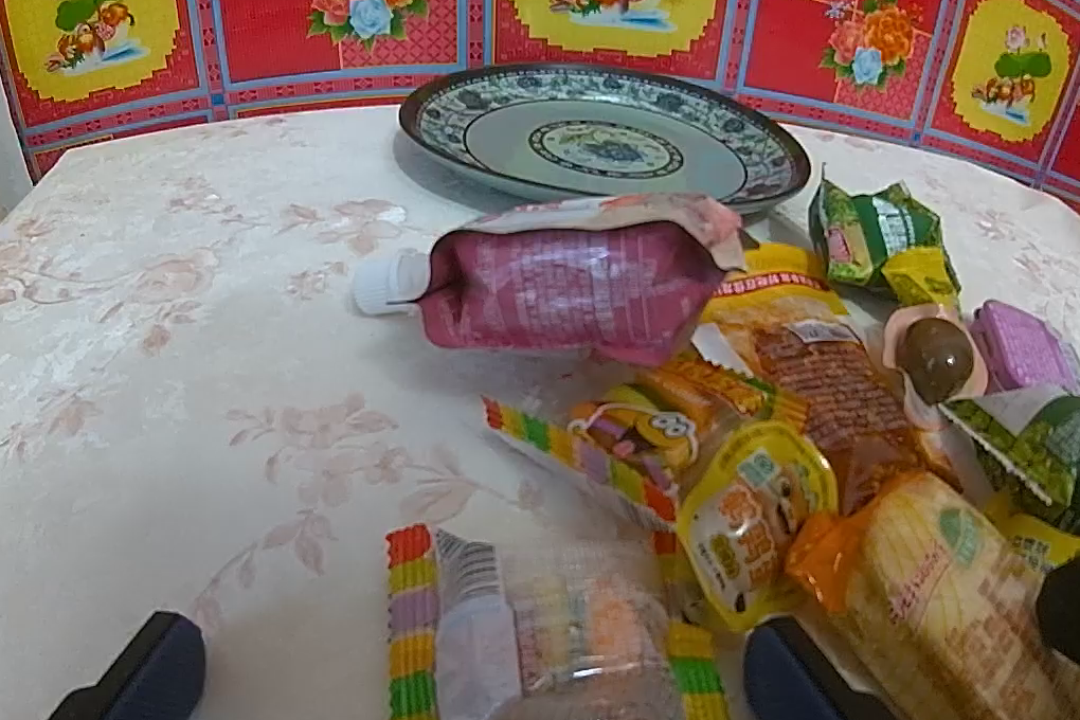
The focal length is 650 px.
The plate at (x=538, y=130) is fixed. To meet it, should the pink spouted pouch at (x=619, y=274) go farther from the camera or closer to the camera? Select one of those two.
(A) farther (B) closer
A

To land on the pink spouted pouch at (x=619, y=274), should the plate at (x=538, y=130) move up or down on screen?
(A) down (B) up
A

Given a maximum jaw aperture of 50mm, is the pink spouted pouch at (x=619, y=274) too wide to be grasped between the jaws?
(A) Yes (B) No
B

